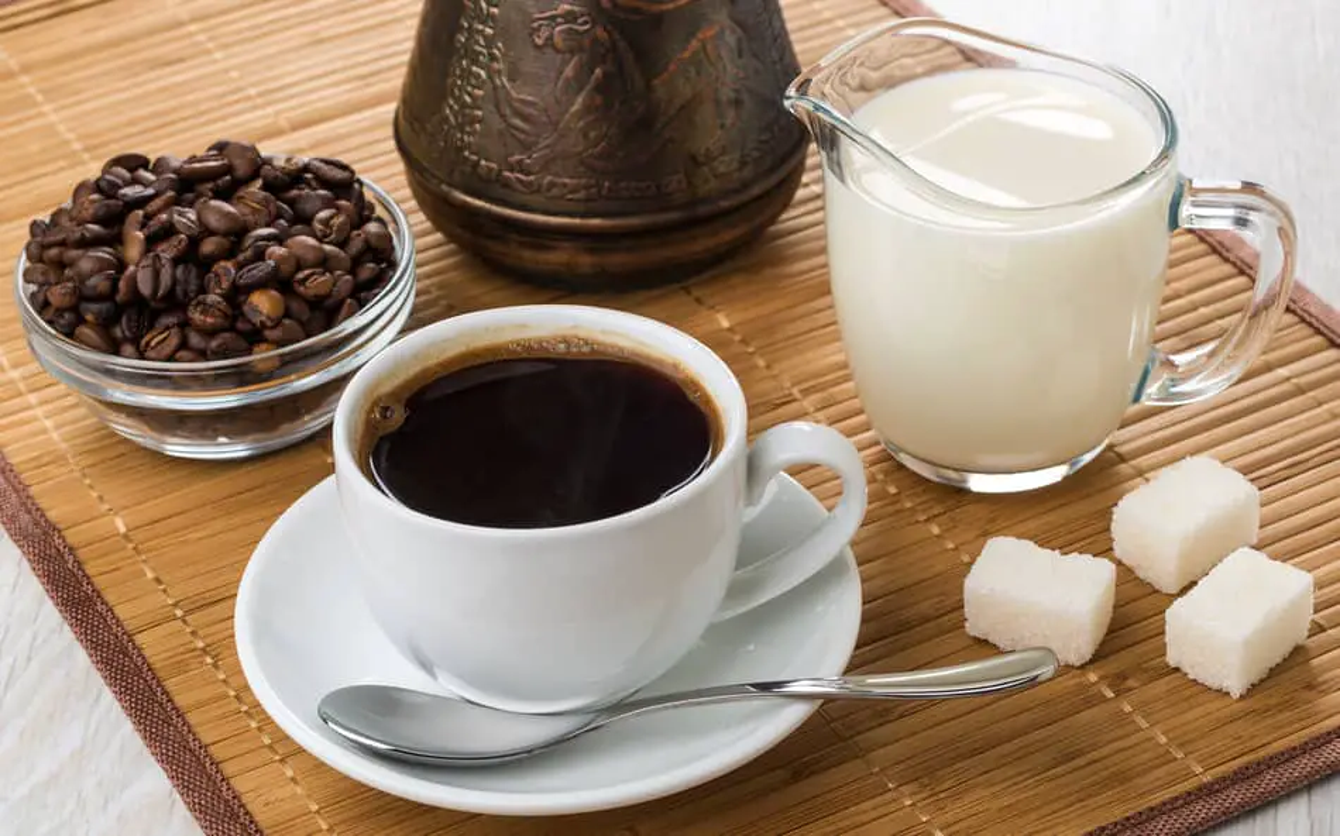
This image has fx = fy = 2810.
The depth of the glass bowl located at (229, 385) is 25.6 inches.
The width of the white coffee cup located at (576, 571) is 3.1 inches.
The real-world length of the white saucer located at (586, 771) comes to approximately 4.8 inches.
